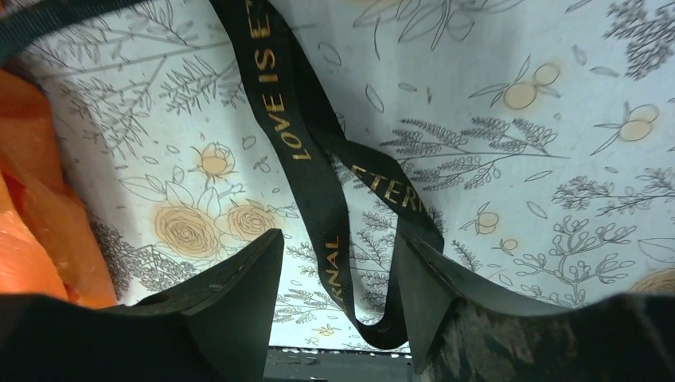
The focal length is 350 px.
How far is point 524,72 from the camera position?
12.7 centimetres

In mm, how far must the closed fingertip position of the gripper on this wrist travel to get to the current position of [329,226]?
25

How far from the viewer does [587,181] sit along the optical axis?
14.8 cm

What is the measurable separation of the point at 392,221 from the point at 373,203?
14mm

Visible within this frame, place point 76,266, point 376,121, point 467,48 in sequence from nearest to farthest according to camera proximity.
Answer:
1. point 467,48
2. point 376,121
3. point 76,266

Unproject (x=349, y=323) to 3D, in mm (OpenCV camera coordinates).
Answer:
(5, 84, 224)

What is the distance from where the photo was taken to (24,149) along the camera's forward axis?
0.451 feet

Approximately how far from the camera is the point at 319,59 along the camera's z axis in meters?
0.13

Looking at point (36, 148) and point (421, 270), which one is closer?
point (421, 270)

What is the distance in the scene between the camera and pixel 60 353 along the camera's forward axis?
1.45 inches

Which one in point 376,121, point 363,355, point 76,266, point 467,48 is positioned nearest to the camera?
point 467,48

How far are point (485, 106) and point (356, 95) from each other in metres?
0.05

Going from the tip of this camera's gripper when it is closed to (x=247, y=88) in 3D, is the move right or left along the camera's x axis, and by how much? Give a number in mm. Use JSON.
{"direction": "left", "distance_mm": 36}

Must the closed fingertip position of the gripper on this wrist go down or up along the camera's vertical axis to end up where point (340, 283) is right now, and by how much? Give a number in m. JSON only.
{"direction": "down", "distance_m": 0.028}

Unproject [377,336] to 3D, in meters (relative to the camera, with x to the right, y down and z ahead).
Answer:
(0.021, 0.082, 0.199)

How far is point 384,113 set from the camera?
0.14m

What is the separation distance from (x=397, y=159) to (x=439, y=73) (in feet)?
0.13

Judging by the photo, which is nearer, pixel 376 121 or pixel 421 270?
pixel 421 270

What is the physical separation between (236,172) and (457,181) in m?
0.10

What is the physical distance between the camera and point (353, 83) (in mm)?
137

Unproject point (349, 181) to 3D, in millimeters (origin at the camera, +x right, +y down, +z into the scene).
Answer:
(4, -6, 164)

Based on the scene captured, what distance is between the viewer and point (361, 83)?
5.39 inches

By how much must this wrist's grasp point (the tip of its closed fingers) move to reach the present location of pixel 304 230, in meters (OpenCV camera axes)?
(-0.019, 0.001, 0.035)

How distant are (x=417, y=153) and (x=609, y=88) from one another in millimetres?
74

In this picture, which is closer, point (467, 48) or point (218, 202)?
point (467, 48)

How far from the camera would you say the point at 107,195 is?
188mm

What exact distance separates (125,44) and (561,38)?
0.17m
